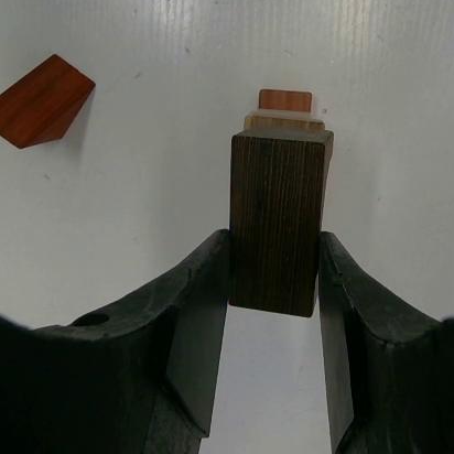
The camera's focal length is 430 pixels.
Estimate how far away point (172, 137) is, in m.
0.27
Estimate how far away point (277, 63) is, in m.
0.25
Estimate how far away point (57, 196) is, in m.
0.28
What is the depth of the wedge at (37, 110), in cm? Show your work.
Actual size ~ 5.9 cm
Edge pixels: (2, 137), (84, 75)
Apparent size = sqrt((84 - 2)**2 + (137 - 75)**2) = 103 px
Depth = focal length * actual size / apparent size = 430 * 5.9 / 103 = 24.6 cm
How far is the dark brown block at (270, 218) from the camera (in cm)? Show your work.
Actual size ~ 3.0 cm
Edge pixels: (231, 215), (321, 223)
Apparent size = sqrt((321 - 231)**2 + (223 - 215)**2) = 90 px
Depth = focal length * actual size / apparent size = 430 * 3.0 / 90 = 14.3 cm
